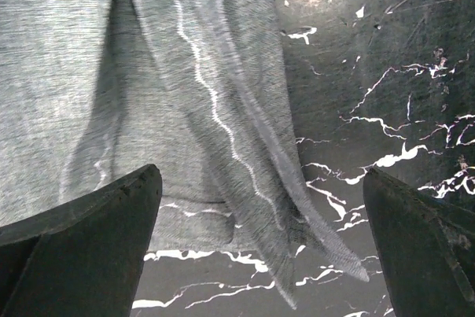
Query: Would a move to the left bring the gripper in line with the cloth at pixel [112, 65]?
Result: yes
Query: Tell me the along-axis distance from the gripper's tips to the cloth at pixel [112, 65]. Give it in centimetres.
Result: 6.5 centimeters
